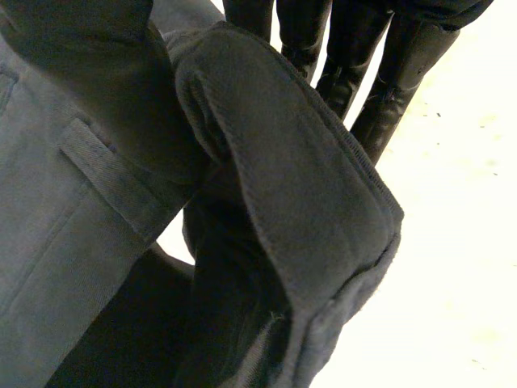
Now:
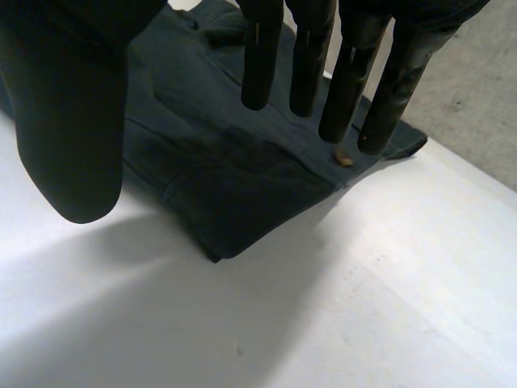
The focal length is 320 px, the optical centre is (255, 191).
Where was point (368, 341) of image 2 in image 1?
out of view
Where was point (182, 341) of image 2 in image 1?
out of view
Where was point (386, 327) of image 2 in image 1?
out of view
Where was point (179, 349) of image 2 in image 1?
out of view
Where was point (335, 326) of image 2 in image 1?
out of view
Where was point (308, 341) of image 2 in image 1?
out of view
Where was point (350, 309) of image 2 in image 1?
out of view
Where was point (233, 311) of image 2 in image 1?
out of view
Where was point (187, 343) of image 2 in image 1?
out of view
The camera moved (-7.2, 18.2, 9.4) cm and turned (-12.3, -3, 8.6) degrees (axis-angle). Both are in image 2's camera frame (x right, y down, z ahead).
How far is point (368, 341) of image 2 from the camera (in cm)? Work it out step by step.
Same point in image 1: out of view, so can't triangulate
Depth by eye ≈ 14.3 cm
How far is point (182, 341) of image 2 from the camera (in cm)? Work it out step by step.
Same point in image 1: out of view, so can't triangulate
Depth by eye ≈ 11.2 cm
